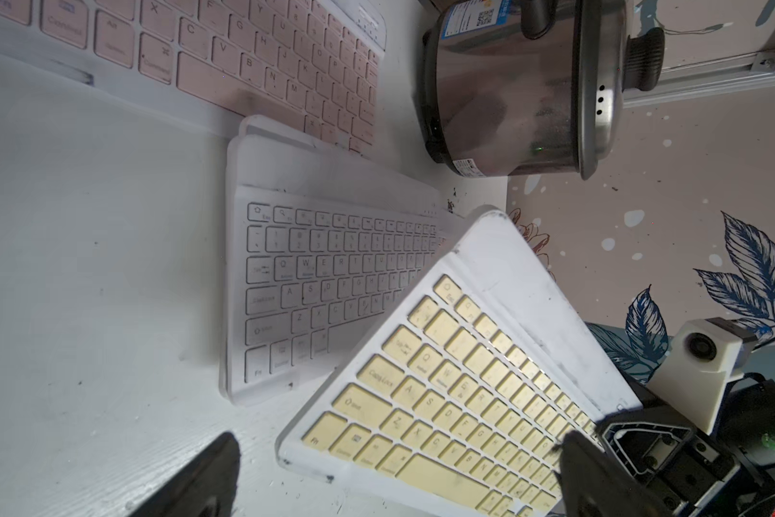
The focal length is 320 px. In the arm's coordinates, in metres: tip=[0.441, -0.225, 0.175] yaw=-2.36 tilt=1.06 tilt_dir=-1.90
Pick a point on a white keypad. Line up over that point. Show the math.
White keypad: at (333, 289)
Where the gripper would land: (158, 350)
Error right in the image ≈ 0.107 m
Error up in the image ≈ 0.020 m
Image right, in the arm's axes = (cos(yaw), sin(yaw)) = (cos(-2.36), sin(-2.36)) = (-0.710, -0.704)
Image up, in the arm's axes = (-sin(yaw), cos(yaw)) = (0.704, -0.710)
Move = error right · image right + error up · image up = 0.107 · (-0.710, -0.704) + 0.020 · (0.704, -0.710) = (-0.062, -0.090) m
Goal = tip + move = (0.441, -0.225) + (-0.062, -0.090) = (0.379, -0.315) m
Length of the move = √((-0.062)² + (-0.090)²) = 0.109 m
Already lined up (within 0.02 m)? 0.109 ≥ 0.02, so no
